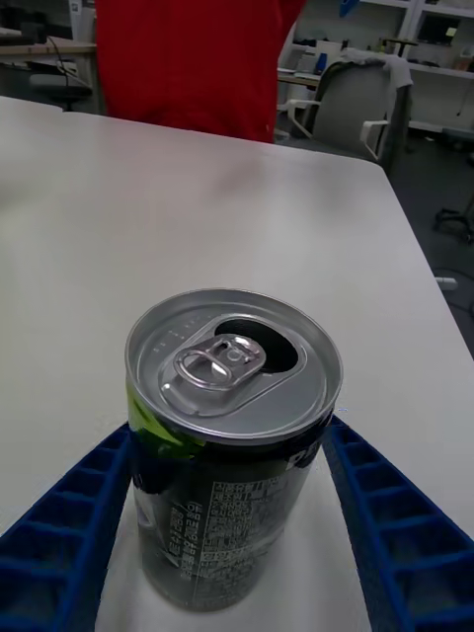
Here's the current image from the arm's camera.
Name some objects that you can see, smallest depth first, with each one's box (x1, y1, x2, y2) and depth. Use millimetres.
gray office chair: [282, 61, 411, 174], 2243 mm
gray office chair: [30, 7, 96, 112], 2808 mm

